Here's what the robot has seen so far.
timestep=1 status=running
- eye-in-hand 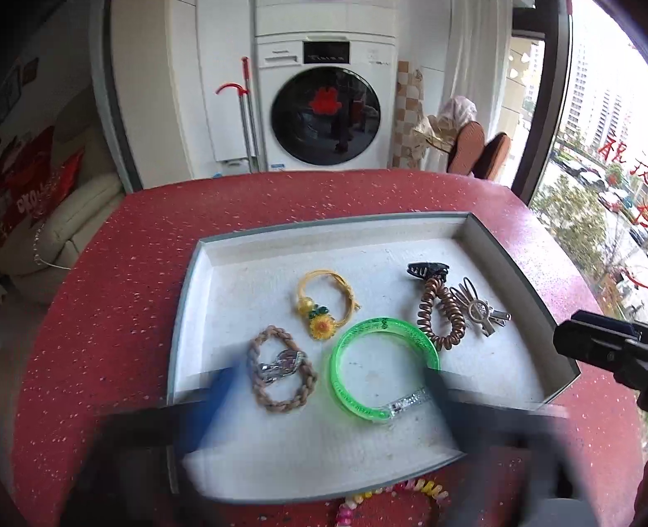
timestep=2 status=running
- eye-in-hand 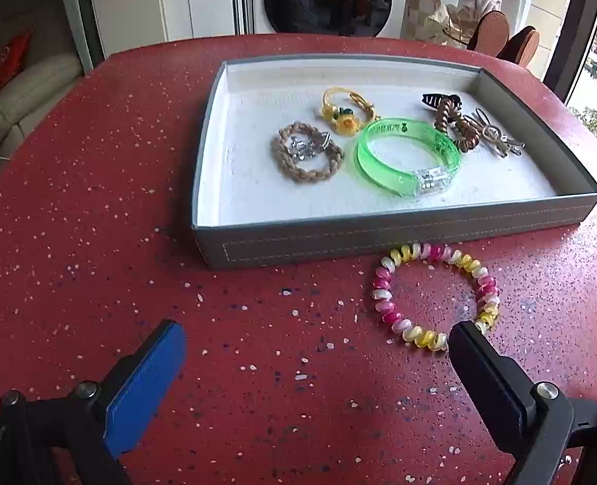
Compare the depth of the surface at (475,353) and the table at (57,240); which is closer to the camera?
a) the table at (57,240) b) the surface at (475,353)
b)
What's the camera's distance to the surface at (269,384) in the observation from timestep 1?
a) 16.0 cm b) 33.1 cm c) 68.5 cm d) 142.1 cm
a)
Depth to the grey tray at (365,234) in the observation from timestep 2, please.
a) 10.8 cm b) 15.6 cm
b)
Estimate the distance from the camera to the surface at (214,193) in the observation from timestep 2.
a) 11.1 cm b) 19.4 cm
b)
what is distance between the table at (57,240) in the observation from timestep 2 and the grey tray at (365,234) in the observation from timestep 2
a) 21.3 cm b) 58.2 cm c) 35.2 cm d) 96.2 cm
a)
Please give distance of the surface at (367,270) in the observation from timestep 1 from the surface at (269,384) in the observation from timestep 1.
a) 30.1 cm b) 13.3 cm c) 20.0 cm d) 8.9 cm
b)
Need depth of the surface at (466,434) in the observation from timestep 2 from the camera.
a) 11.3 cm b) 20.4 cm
a)
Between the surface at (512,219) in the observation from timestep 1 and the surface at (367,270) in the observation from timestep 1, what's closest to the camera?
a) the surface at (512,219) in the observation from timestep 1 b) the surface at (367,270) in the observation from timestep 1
b)
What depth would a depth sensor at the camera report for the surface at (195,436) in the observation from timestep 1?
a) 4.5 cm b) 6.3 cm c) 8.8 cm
b)
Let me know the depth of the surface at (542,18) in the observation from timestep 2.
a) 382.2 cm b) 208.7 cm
b)
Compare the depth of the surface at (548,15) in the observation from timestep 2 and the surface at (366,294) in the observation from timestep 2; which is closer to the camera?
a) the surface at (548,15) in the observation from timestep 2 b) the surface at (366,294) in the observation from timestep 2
b)
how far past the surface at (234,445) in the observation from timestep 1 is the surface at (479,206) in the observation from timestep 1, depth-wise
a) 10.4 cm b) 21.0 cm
b)
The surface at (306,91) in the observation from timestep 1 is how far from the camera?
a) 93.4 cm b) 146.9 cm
a)
